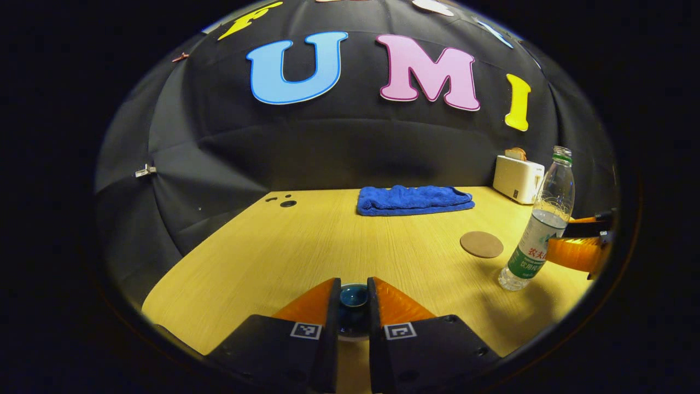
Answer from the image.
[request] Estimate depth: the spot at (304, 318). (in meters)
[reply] 0.078
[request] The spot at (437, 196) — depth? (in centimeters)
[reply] 45.2
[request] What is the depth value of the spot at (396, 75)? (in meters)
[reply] 0.363
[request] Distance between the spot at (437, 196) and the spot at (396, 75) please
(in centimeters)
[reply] 42.0
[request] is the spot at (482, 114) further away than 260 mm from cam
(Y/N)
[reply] Y
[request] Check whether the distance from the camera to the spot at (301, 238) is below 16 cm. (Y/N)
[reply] N
